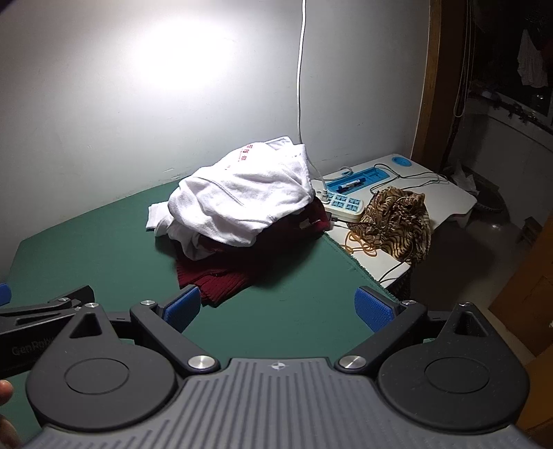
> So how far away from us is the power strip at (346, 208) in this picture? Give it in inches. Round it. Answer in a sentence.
The power strip at (346, 208) is at a depth of 28 inches.
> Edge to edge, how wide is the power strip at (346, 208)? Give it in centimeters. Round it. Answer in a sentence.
Measured across, the power strip at (346, 208) comes to 10 centimeters.
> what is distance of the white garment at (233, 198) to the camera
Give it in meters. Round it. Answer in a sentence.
From the lens, the white garment at (233, 198) is about 0.40 meters away.
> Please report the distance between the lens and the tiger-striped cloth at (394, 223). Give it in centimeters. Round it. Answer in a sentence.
Measured from the camera, the tiger-striped cloth at (394, 223) is 62 centimeters away.
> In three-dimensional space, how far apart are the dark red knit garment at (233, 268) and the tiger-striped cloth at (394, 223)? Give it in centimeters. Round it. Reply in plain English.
Straight-line distance, the dark red knit garment at (233, 268) to the tiger-striped cloth at (394, 223): 44 centimeters.
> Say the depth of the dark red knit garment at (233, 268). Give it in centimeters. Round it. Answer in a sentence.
In camera coordinates, the dark red knit garment at (233, 268) has a depth of 41 centimeters.
